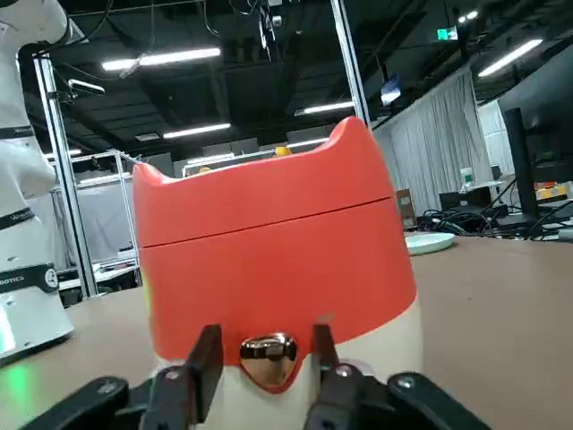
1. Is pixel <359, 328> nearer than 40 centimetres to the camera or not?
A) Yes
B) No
A
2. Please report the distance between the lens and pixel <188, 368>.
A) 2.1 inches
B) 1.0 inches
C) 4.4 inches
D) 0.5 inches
C
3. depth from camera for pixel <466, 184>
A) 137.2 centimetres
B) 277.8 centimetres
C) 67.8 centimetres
A
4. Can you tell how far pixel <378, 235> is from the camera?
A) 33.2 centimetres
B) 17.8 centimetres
B
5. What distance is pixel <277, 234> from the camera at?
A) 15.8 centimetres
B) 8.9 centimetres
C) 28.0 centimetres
A
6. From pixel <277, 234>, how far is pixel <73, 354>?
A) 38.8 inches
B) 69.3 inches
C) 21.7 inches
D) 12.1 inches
C
